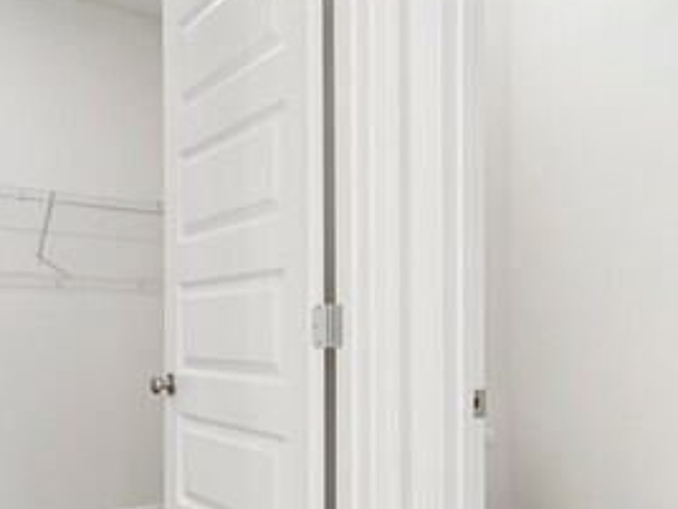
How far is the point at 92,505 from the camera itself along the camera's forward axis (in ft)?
11.6

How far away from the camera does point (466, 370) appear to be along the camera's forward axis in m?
1.44

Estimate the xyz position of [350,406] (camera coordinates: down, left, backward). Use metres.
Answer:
(0.29, -0.02, -1.47)

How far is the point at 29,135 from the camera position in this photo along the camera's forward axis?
11.4 feet

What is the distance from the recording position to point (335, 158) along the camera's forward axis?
156 centimetres

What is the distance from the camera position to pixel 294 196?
1571 mm

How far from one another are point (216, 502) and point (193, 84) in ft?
3.39

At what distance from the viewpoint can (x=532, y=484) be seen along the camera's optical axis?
2440 mm

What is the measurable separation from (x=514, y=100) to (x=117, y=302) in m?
2.08

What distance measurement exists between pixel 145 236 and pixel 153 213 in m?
0.12

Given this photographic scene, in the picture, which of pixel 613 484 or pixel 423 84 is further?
pixel 613 484

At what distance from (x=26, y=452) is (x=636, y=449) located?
2543 millimetres

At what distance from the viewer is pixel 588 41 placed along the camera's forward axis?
7.82 ft

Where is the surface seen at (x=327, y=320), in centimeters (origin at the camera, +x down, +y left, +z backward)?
(13, 2, -152)

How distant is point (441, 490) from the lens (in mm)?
1401

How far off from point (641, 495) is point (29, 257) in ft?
8.72

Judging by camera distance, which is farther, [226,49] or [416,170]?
[226,49]

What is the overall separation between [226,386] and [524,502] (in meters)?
1.21

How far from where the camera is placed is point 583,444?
2.30 metres

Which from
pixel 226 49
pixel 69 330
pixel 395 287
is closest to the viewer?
pixel 395 287

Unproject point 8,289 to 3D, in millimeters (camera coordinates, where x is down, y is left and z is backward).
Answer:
(159, 1425, -3389)

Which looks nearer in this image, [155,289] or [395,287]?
[395,287]

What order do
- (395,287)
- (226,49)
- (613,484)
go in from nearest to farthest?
(395,287) → (226,49) → (613,484)
